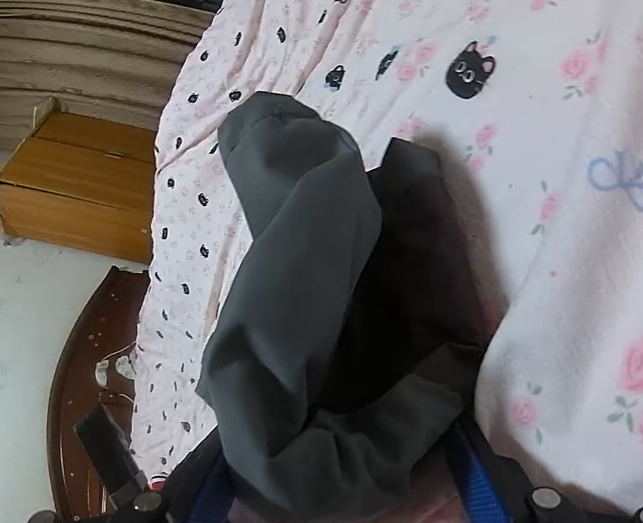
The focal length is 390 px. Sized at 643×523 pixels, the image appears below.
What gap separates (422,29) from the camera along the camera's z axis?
0.670ft

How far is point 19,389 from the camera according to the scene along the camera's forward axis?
1.396m

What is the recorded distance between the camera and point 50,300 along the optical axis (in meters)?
1.732

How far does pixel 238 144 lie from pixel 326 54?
1.234 ft

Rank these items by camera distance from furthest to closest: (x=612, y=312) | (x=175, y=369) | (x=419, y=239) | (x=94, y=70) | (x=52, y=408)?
(x=94, y=70) → (x=52, y=408) → (x=175, y=369) → (x=419, y=239) → (x=612, y=312)

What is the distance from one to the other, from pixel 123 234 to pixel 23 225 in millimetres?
646

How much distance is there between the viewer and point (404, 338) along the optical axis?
0.126 metres

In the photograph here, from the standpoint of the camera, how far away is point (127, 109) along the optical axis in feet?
6.499

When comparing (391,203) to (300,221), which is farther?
(391,203)

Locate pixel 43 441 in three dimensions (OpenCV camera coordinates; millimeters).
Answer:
(-1325, 762, 1322)

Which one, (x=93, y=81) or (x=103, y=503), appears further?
(x=93, y=81)

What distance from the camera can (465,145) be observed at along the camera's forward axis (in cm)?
14.4

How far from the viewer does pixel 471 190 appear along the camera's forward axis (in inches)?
5.33

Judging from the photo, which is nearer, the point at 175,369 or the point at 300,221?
the point at 300,221

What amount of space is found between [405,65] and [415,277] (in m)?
0.149

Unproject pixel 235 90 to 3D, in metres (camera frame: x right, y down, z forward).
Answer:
(-0.182, -0.366, 0.754)

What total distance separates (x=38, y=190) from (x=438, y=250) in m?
2.089

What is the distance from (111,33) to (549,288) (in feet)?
7.330

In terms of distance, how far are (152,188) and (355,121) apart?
1905 millimetres

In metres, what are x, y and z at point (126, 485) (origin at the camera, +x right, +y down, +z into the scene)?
(-0.139, 0.147, 0.211)

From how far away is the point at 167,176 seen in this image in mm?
935

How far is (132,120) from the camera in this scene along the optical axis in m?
2.070

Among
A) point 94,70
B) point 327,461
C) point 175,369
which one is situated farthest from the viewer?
point 94,70
